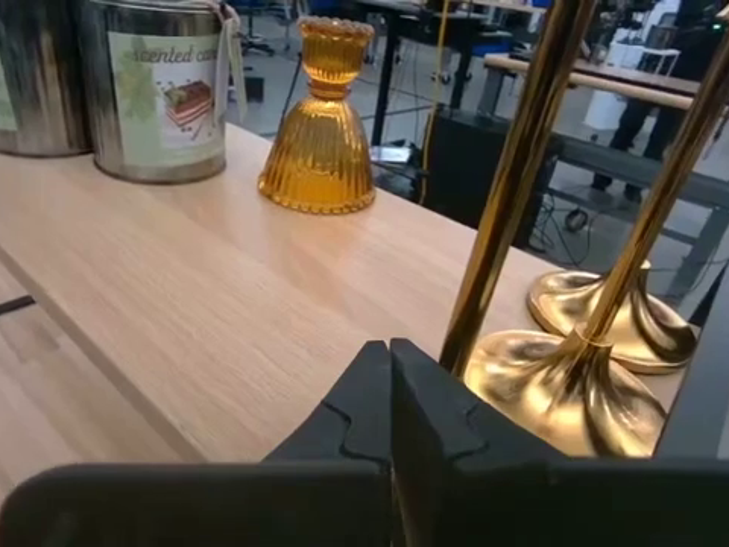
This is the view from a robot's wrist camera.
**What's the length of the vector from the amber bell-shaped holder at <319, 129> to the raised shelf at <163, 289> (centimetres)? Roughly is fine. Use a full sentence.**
Measured in 3D, the distance from the amber bell-shaped holder at <319, 129> to the raised shelf at <163, 289> is 13 centimetres.

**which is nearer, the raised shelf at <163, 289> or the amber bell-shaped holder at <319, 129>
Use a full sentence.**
Out of the raised shelf at <163, 289> and the amber bell-shaped holder at <319, 129>, closest to the camera is the raised shelf.

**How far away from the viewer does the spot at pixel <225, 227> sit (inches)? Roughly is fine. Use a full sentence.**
From the lens, the spot at pixel <225, 227> is about 9 inches away.

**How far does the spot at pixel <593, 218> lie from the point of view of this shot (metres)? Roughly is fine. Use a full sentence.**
The spot at pixel <593, 218> appears at a camera distance of 2.95 metres.

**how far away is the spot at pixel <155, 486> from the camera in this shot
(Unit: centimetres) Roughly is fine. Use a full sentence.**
The distance between the lens and the spot at pixel <155, 486> is 3 centimetres.

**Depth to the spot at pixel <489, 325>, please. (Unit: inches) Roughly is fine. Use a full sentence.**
In this image, the depth of the spot at pixel <489, 325> is roughly 8 inches.

